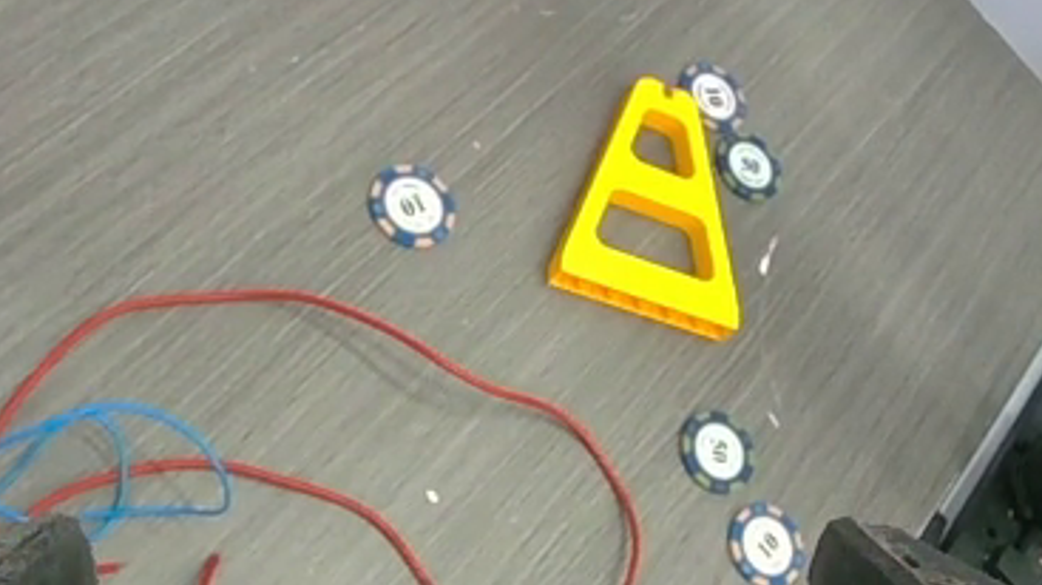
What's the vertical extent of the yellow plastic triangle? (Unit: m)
0.016 m.
